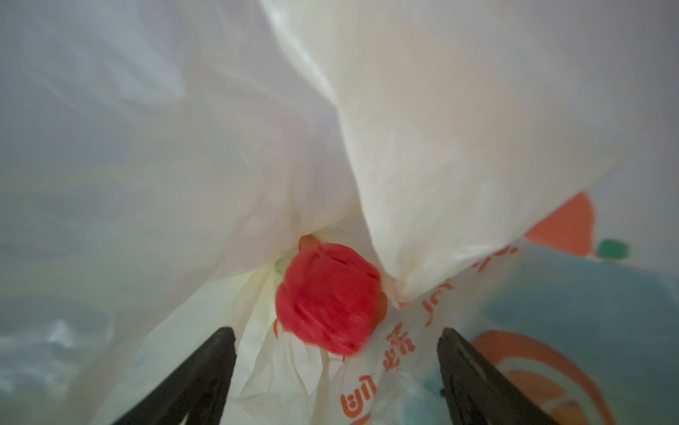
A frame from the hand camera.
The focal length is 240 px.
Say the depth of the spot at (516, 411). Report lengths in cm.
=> 5.7
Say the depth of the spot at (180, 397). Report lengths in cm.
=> 6.3
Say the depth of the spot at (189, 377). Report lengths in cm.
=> 6.8
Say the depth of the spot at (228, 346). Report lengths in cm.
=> 9.1
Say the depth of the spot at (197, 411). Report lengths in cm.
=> 7.6
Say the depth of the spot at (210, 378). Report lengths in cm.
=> 7.8
